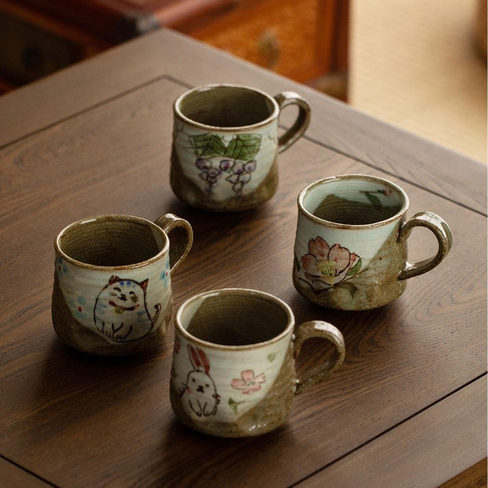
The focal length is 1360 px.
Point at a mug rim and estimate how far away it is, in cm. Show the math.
Location: (238, 292)
Opposite edges: (175, 320), (294, 317)
Size in the image = sqrt((294 - 175)^2 + (320 - 317)^2) = 119 px
Physical size: about 8.1 cm
Depth = focal length * physical size / size in the image = 1360 * 8.1 / 119 = 92.6 cm
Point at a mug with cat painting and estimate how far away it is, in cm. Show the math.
Location: (116, 282)
Opposite edges: (76, 348), (168, 213)
Size in the image = sqrt((168 - 76)^2 + (348 - 213)^2) = 163 px
Physical size: about 12.0 cm
Depth = focal length * physical size / size in the image = 1360 * 12.0 / 163 = 100.1 cm
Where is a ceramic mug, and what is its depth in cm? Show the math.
Location: (241, 361)
Opposite edges: (169, 395), (328, 323)
Size in the image = sqrt((328 - 169)^2 + (395 - 323)^2) = 175 px
Physical size: about 11.8 cm
Depth = focal length * physical size / size in the image = 1360 * 11.8 / 175 = 91.7 cm
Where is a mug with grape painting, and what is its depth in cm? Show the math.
Location: (230, 145)
Opposite edges: (181, 199), (283, 92)
Size in the image = sqrt((283 - 181)^2 + (199 - 92)^2) = 148 px
Physical size: about 12.9 cm
Depth = focal length * physical size / size in the image = 1360 * 12.9 / 148 = 118.5 cm
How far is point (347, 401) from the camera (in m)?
0.982
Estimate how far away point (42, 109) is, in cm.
138.9
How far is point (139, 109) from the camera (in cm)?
139.5
